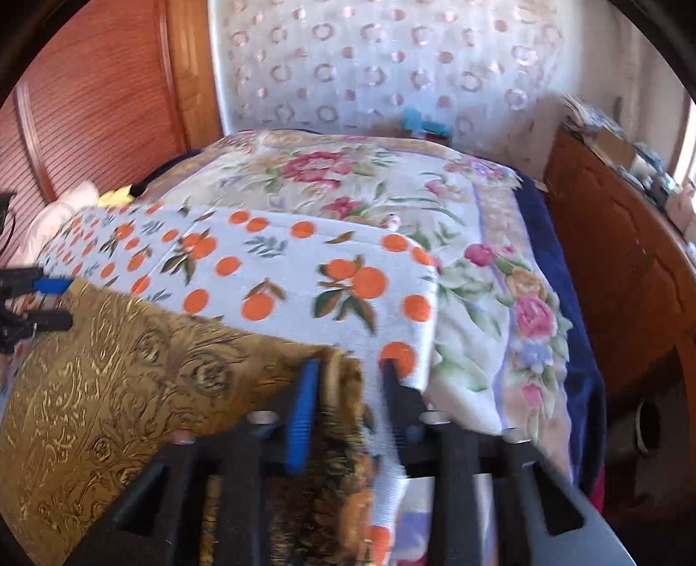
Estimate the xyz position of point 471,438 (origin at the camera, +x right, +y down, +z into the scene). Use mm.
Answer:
(34, 42, 61)

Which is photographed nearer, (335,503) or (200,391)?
(335,503)

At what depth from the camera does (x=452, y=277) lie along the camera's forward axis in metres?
0.54

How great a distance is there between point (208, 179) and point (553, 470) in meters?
1.03

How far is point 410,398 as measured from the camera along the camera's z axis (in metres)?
0.08

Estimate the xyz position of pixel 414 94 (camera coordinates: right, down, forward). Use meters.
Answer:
(0.421, -1.217, 1.411)

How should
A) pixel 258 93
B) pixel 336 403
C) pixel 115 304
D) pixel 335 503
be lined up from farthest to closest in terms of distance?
1. pixel 258 93
2. pixel 115 304
3. pixel 336 403
4. pixel 335 503

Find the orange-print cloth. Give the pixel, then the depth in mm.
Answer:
(305, 278), 173 mm

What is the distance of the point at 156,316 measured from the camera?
5.28 inches

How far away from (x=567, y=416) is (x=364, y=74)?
1925 millimetres

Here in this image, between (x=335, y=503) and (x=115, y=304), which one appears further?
(x=115, y=304)

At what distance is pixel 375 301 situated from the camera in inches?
6.30

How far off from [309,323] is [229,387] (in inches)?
2.22

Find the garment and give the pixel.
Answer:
(111,385)

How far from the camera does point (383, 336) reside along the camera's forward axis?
14.4 centimetres

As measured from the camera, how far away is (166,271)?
0.589 ft

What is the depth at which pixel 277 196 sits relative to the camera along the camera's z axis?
2.462 ft

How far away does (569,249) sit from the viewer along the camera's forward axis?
110.4 centimetres

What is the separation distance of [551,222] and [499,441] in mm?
954

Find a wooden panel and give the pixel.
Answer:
(84, 105)
